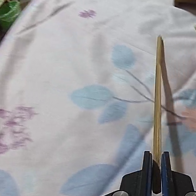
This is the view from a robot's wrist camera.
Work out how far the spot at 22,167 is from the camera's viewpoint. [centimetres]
Approx. 18.4cm
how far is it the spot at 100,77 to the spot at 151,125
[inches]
Approx. 3.2in
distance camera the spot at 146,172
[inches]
Approx. 3.8in
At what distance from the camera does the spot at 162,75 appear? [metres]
Approx. 0.211m
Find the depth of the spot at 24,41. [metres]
Approx. 0.285m
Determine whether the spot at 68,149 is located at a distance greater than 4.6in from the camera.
Yes
